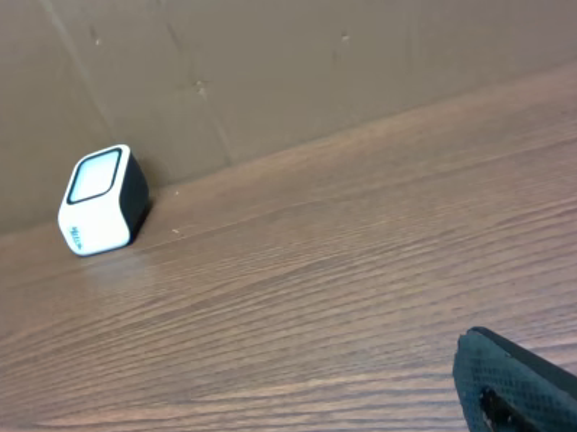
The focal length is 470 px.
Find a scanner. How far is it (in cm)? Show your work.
Location: (103, 201)
Endpoints: (58, 216), (148, 186)
Span in pixels = sqrt((148 - 58)^2 + (216 - 186)^2) = 95 px
True span: about 12.2 cm
Depth = focal length * true span / span in pixels = 470 * 12.2 / 95 = 60.4 cm
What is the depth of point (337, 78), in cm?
58.4
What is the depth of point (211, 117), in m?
0.636
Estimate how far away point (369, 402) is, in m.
0.272
